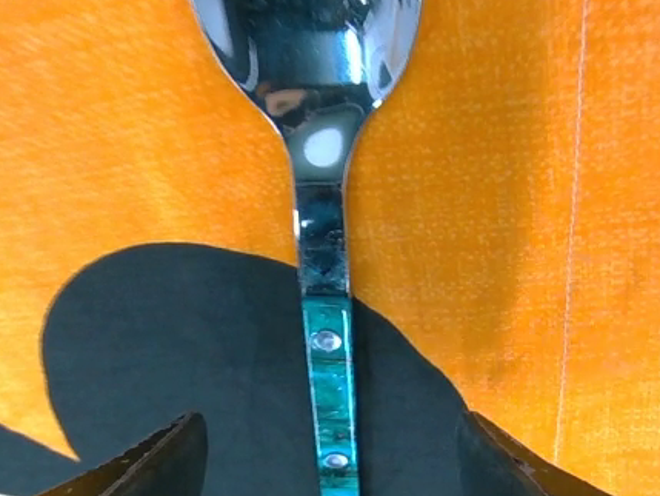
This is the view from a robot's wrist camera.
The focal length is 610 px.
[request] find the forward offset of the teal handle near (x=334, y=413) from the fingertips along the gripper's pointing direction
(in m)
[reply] 0.012 metres ahead.
